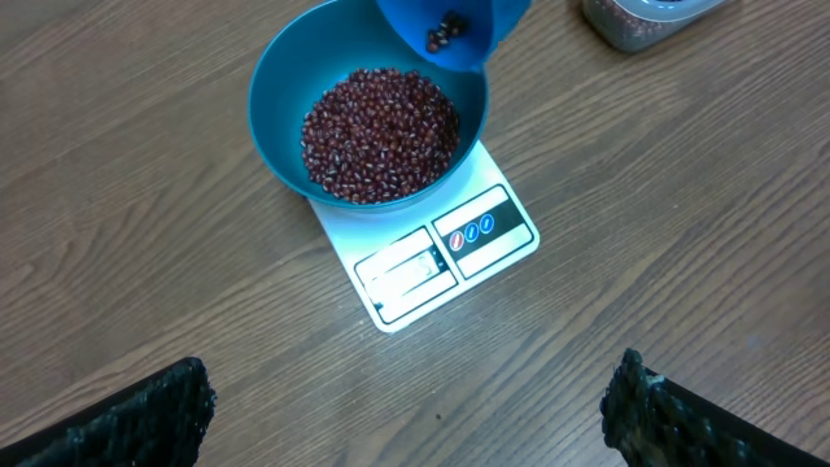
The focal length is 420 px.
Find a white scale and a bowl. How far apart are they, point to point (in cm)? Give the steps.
White scale: pixel (419, 252), depth: about 34.3 cm
Bowl: pixel (341, 39), depth: about 33.6 cm
Gap across the image: about 18.1 cm
Depth gap = 34.3 - 33.6 = 0.7 cm
Straight-line distance = sqrt(gap across the image^2 + depth gap^2) = sqrt(18.1^2 + 0.7^2) = 18.1 cm
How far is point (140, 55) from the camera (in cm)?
43.3
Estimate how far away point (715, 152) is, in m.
0.371
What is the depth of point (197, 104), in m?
0.413
